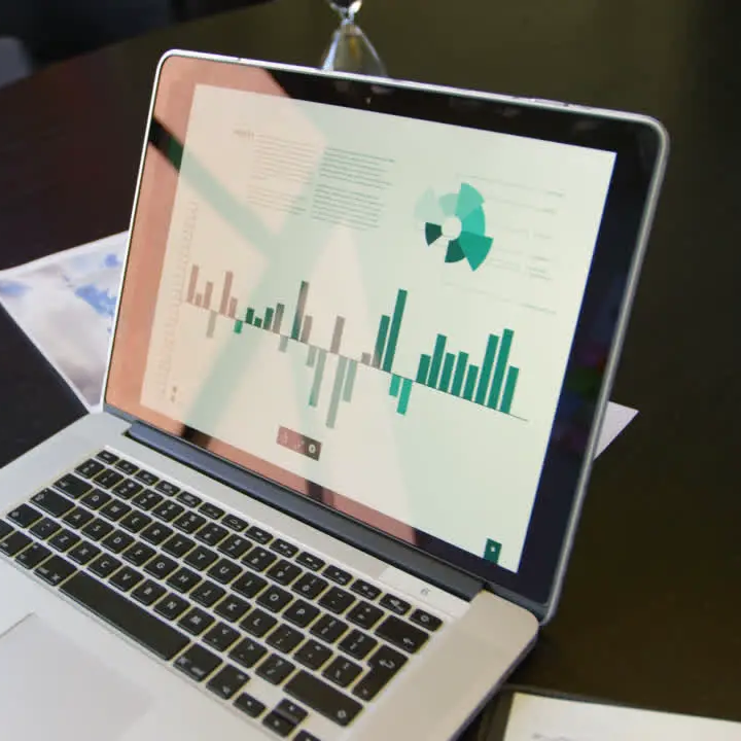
**Tell me the distance from the viewpoint to the keyboard key at (125, 615). [m] Leave out the unit.**
0.75

**Depth to the laptop keyboard, please. [m] Leave out the unit.**
0.76

**From the camera, how far is the silver laptop body? [m] Leave out the unit.**
0.76

**The screen bezel — depth? [m] Leave out the unit.**
0.75

